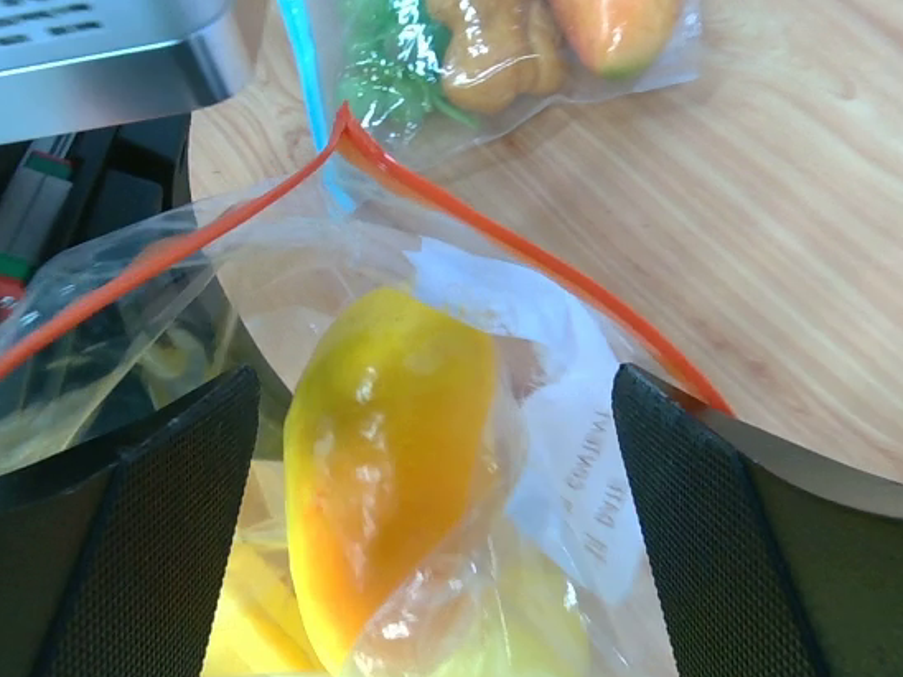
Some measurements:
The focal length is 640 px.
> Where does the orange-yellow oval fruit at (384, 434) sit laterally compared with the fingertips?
Should be 1.3 cm left.
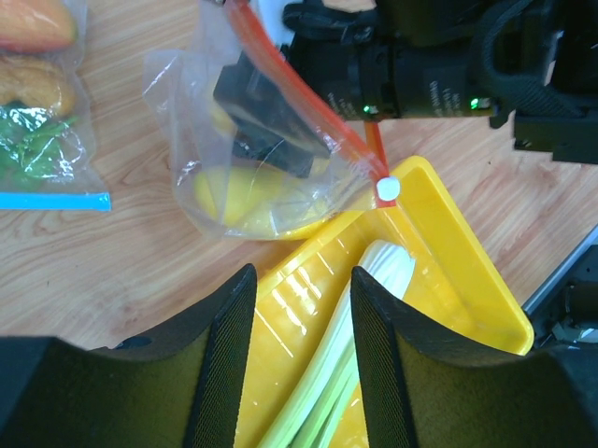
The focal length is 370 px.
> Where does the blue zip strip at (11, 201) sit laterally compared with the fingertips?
Should be 21.3 cm left.
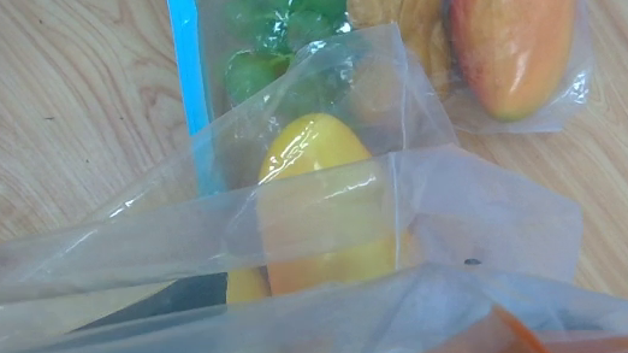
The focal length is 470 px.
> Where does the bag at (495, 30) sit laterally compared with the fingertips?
Should be 5.9 cm right.
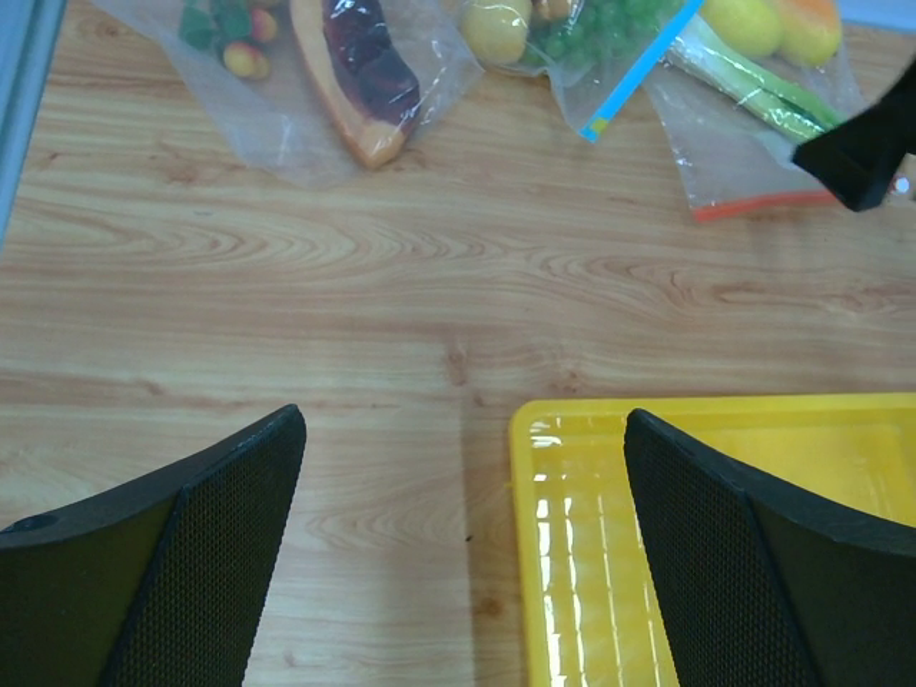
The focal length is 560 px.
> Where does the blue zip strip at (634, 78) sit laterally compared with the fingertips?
Should be 13.6 cm right.
